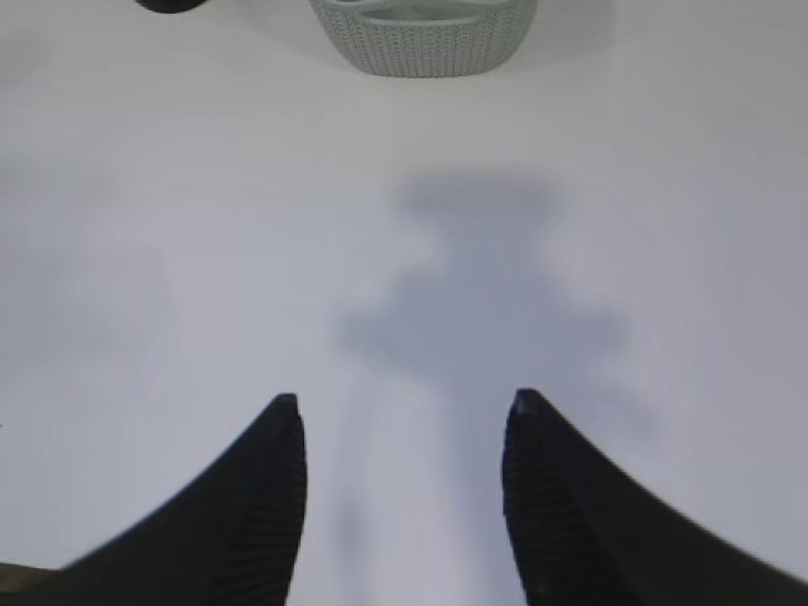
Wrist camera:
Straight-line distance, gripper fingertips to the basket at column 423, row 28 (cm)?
31.1
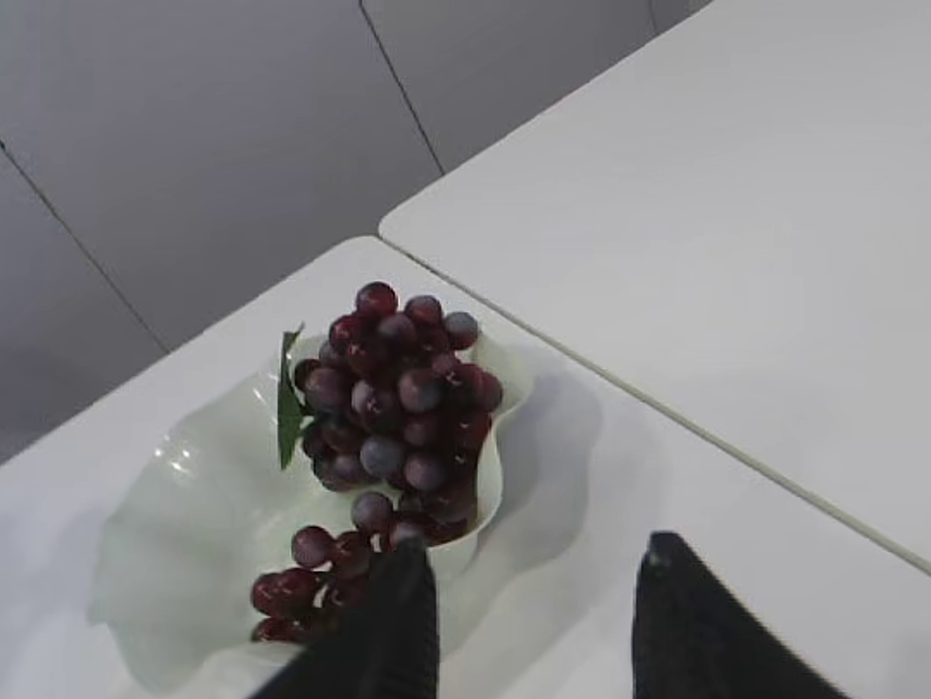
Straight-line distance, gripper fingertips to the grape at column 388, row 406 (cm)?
24.3
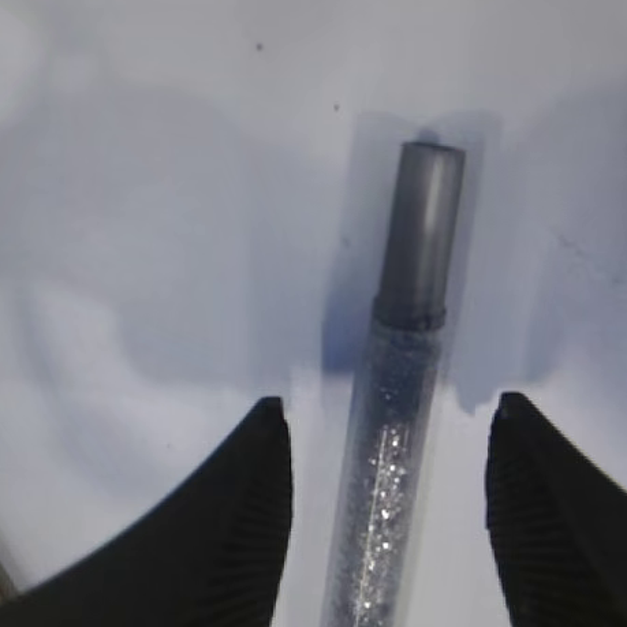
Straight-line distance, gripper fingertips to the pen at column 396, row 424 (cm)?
0.9
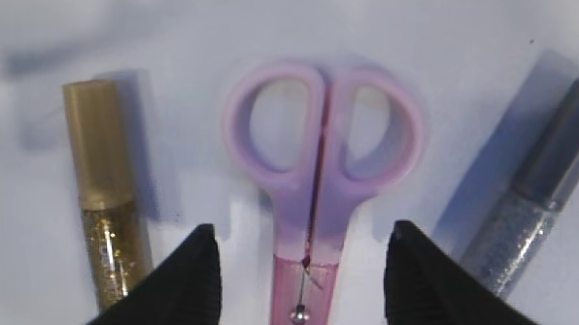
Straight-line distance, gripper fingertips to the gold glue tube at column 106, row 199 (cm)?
5.1
